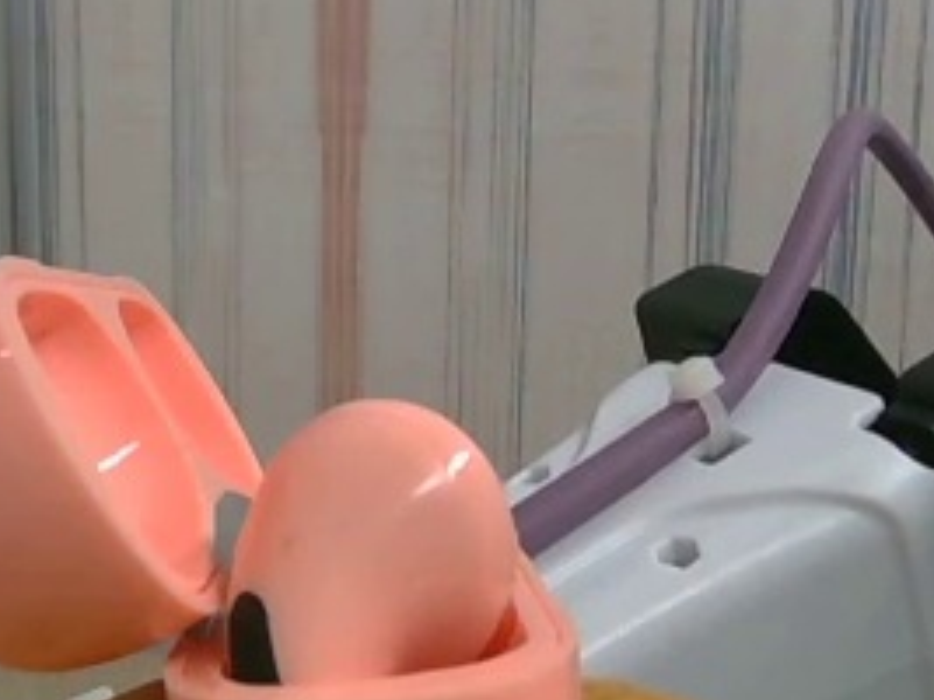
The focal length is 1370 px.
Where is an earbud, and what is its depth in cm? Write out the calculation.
Position in the image: (372, 572)
Endpoints: (239, 542), (515, 542)
Apparent size = 515 - 239 = 276 px
Real size ≈ 1.5 cm
Depth = focal length · real size / apparent size = 1370 · 1.5 / 276 = 7.4 cm
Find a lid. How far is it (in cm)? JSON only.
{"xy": [47, 460], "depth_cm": 7.2}
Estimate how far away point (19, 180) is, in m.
0.941
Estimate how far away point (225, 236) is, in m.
0.886
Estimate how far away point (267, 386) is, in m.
0.887
